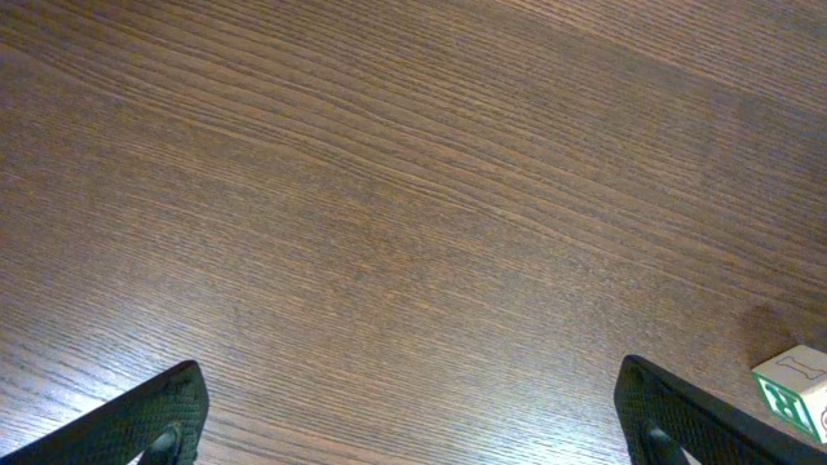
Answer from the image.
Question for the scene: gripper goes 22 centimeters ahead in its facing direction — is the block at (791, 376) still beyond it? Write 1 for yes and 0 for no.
0
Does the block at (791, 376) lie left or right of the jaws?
Right for the block at (791, 376).
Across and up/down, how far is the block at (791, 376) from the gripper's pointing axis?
Shift 19.4 centimeters to the right and 8.7 centimeters down.
